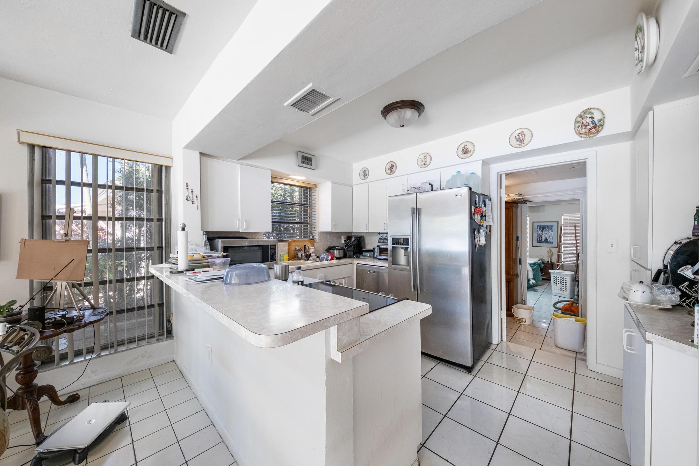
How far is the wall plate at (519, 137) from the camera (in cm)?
234.3
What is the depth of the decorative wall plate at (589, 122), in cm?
199.7
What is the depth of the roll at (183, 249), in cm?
169.0
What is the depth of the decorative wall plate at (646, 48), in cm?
126.5
